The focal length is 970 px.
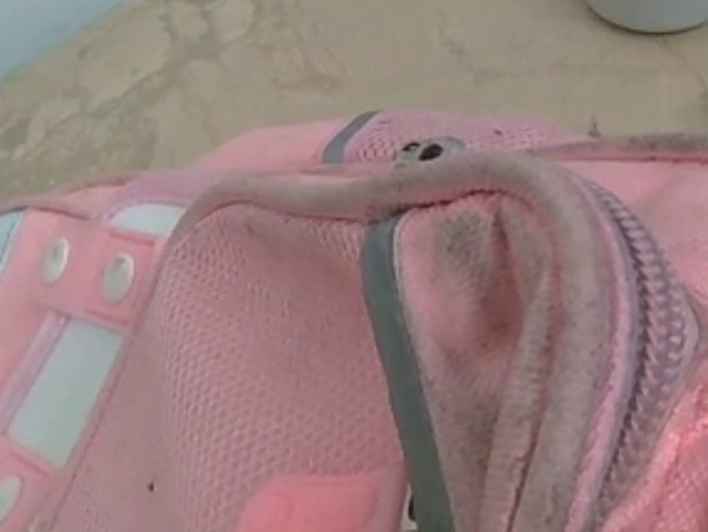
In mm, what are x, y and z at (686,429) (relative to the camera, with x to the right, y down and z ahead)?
(40, 20, 113)

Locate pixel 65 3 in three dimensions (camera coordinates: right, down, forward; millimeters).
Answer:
(-155, -143, 560)

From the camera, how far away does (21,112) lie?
0.491 m

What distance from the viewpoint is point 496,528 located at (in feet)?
0.264

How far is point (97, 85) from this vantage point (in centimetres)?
49.6

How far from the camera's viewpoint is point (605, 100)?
0.418 m

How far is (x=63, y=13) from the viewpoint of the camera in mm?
560

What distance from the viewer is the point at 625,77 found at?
1.397 ft

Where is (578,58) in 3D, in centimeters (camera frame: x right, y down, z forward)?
(10.4, -9.6, 44.1)

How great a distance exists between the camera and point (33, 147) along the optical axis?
47.2 centimetres

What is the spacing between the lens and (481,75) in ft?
1.463

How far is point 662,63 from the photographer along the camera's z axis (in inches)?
16.82
